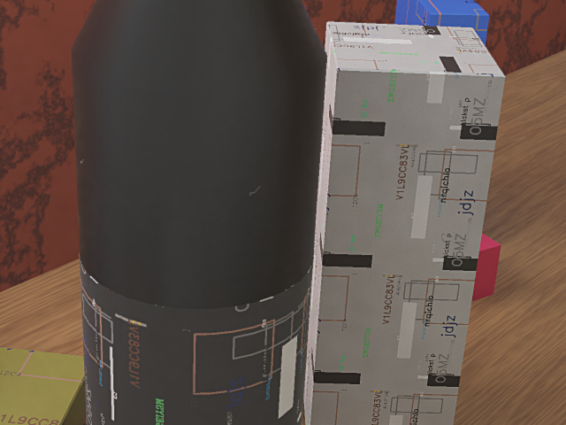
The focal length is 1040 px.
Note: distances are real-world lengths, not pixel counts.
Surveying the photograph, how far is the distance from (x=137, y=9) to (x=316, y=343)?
0.219m

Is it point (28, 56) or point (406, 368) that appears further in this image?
point (28, 56)

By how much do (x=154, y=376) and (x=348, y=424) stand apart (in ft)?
0.563

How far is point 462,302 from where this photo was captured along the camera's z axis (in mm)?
483

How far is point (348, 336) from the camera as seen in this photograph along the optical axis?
491 mm

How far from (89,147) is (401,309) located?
0.195 meters

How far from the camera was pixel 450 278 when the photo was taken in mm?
478

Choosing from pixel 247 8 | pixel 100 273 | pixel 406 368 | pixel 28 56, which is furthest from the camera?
pixel 28 56

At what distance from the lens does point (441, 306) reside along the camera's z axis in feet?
1.589

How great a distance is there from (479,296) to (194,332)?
0.355 m

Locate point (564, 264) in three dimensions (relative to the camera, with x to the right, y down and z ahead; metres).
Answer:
(0.197, 0.036, 0.724)

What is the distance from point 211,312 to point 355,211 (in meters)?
0.126

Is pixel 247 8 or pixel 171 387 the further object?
pixel 171 387

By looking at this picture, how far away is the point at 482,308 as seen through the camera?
2.181 ft

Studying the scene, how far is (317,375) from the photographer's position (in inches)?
19.68

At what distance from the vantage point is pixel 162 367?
1.197 feet

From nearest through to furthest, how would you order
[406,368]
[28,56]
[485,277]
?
[406,368] < [485,277] < [28,56]

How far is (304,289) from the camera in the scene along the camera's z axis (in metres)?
0.381

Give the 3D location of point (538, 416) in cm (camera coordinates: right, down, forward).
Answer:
(13.9, 11.1, 56.5)

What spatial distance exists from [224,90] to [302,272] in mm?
84

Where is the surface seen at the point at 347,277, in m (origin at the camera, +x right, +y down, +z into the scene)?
(0.029, 0.030, 0.476)

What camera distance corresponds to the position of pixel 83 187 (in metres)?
0.358

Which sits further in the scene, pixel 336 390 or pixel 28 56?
pixel 28 56
